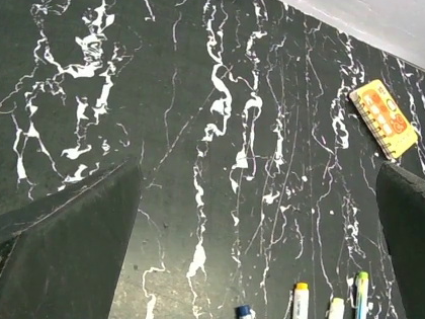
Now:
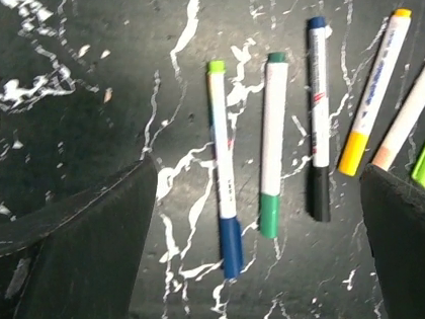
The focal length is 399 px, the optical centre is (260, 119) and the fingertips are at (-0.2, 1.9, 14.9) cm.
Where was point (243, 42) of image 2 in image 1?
out of view
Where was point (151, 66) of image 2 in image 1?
out of view
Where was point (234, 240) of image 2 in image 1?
out of view
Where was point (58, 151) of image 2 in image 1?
out of view
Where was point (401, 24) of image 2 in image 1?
[303, 295]
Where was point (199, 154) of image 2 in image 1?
out of view
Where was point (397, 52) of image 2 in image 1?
[305, 318]
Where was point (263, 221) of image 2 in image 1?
out of view
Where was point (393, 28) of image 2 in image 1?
[298, 300]
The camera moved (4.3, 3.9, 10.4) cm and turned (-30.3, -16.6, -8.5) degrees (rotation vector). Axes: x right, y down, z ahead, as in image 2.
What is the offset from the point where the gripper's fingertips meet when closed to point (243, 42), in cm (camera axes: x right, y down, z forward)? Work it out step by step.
Same point in image 1: out of view, so can't triangulate
Depth by eye: about 25.4 cm
Right of the camera = (x - centre x) * depth / focal length = (243 - 260) * 25.4 / 399 = -1.1 cm
Down from the camera = (y - centre y) * depth / focal length = (42 - 119) * 25.4 / 399 = -4.9 cm
Offset = (right, down, depth) - fingertips = (-1.1, -4.9, 25.4) - (-0.2, 1.9, 14.9) = (-0.9, -6.8, 10.5) cm
If I closed now, would that point be between the fingertips? no
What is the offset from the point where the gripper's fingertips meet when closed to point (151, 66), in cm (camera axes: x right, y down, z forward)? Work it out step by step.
Same point in image 1: out of view, so can't triangulate
Depth by eye: about 23.9 cm
Right of the camera = (x - centre x) * depth / focal length = (151 - 260) * 23.9 / 399 = -6.5 cm
Down from the camera = (y - centre y) * depth / focal length = (66 - 119) * 23.9 / 399 = -3.2 cm
Offset = (right, down, depth) - fingertips = (-6.5, -3.2, 23.9) - (-0.2, 1.9, 14.9) = (-6.3, -5.1, 9.0) cm
If I closed now, would that point be between the fingertips? no
